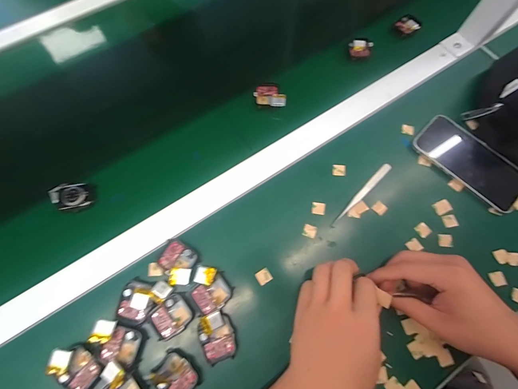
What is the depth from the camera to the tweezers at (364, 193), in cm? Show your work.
Edges: (389, 164), (332, 224)
Actual size across the line of sight ≈ 11.0 cm
Apparent size = sqrt((389 - 332)^2 + (224 - 164)^2) = 83 px
Focal length ≈ 260 px
Distance = focal length * actual size / apparent size = 260 * 11.0 / 83 = 34.5 cm
